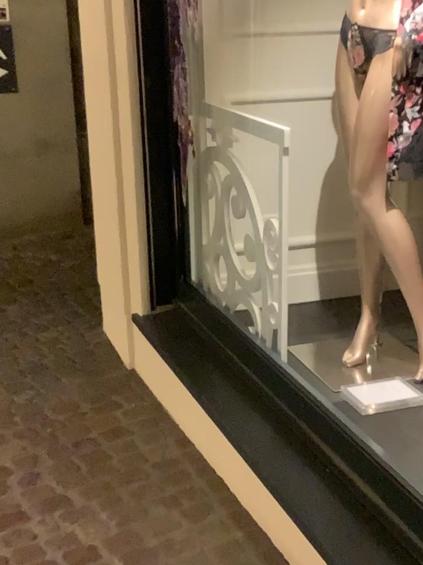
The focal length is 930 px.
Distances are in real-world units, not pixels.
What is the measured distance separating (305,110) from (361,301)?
0.74 m

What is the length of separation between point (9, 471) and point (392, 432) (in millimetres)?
1214

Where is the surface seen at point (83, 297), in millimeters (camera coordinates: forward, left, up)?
(4599, 627, -73)

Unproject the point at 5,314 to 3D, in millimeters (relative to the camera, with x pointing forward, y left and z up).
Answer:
(4494, 984, -154)

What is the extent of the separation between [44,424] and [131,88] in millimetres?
1224

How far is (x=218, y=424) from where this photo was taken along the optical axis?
2745mm

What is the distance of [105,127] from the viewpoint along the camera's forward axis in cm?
348

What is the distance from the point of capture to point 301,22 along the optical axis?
3.31 m

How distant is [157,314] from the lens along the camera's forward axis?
3.42m

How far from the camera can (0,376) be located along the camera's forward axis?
378 cm

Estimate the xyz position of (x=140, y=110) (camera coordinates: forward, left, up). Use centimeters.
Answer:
(335, 26, 62)

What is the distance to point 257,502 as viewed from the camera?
247 centimetres

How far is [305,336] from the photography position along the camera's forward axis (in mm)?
3917

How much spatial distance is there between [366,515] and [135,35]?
193 cm

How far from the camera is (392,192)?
3389mm

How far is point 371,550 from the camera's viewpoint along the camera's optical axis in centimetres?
197
